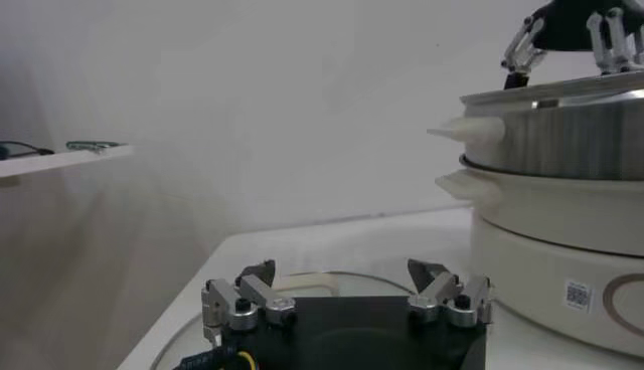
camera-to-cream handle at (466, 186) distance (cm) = 32.3
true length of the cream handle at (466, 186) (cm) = 6.8
